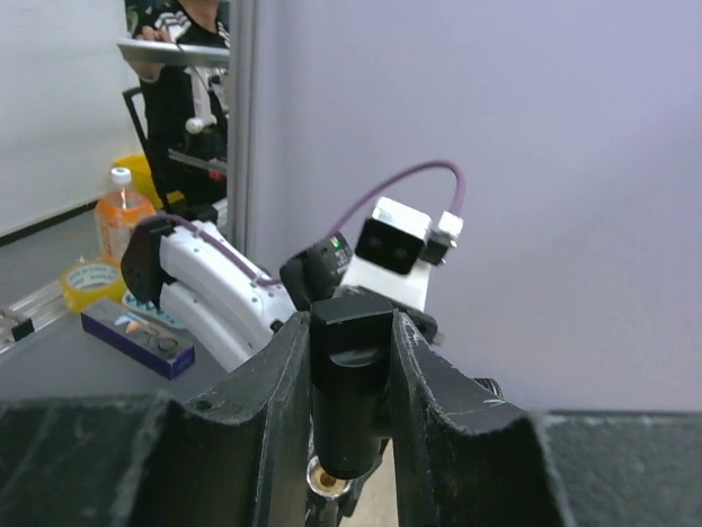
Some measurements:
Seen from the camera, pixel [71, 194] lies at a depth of 2416 mm.
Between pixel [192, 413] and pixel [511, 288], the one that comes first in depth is pixel [192, 413].
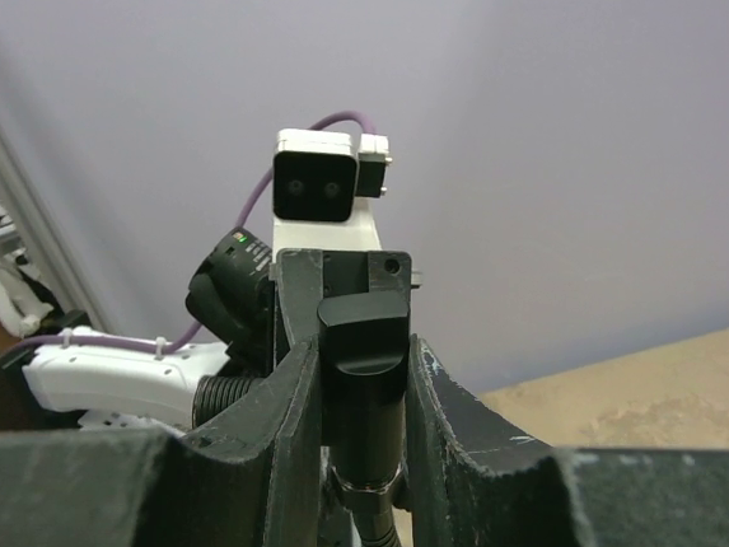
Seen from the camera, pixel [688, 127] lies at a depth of 633 mm.
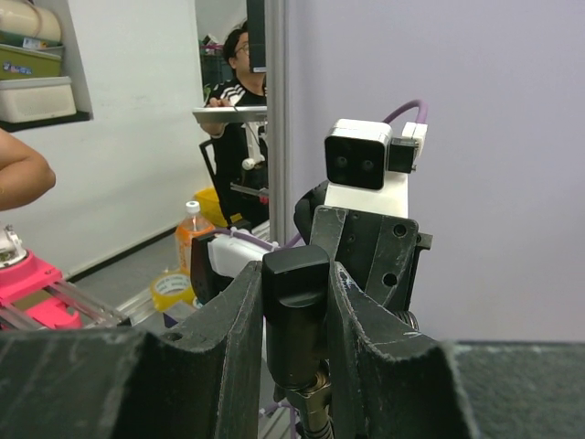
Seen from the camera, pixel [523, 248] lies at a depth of 551 mm.
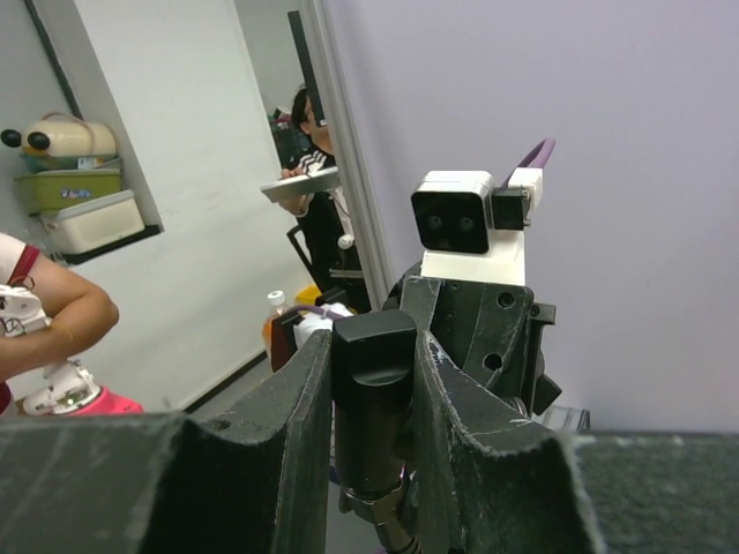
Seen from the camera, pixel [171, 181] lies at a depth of 2283 mm.
